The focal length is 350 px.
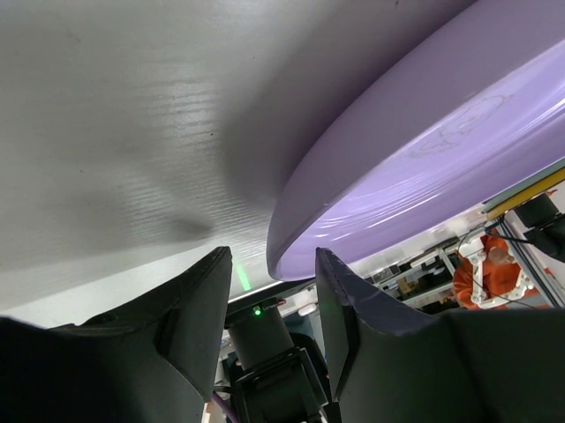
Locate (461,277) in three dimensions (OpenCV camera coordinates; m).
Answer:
(0.838, 0.289, 1.631)

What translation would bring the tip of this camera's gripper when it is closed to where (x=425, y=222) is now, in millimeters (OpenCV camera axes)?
(100, -12, 83)

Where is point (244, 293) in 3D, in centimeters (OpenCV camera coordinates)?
(-4.2, 7.9, 35.3)

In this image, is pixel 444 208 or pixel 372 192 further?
pixel 444 208

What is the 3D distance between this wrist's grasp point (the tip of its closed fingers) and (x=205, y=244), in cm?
3.1

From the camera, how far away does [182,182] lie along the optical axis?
98mm

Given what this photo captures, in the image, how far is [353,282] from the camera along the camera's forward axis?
0.327 feet

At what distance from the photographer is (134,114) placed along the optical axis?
6.6 centimetres

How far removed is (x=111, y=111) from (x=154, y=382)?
0.051m

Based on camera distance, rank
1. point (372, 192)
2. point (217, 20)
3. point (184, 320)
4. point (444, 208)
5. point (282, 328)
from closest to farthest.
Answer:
point (217, 20) → point (184, 320) → point (372, 192) → point (444, 208) → point (282, 328)

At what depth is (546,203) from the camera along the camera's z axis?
637 millimetres

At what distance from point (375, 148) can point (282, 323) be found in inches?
13.54

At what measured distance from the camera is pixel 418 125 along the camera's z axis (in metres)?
0.066

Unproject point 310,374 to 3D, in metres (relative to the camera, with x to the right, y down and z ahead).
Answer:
(0.025, 0.158, 0.345)

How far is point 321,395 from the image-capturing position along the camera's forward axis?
344 mm

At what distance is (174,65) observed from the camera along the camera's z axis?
6.0cm

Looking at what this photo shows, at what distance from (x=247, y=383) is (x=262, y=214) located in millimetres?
257

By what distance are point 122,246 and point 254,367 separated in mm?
286

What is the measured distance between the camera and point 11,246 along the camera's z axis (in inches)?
3.53

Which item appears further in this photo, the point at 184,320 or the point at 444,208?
the point at 444,208

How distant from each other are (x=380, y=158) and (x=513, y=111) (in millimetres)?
135

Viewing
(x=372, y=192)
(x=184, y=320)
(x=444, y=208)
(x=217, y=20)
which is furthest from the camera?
(x=444, y=208)

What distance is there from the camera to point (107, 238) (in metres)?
0.109

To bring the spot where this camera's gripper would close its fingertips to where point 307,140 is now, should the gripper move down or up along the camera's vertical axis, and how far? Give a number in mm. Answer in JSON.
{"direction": "up", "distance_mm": 40}

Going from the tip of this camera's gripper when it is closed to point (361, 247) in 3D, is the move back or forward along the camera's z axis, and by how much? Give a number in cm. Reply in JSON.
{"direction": "forward", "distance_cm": 7.7}

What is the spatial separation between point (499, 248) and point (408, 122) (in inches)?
67.82

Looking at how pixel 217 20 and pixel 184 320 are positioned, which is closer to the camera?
pixel 217 20
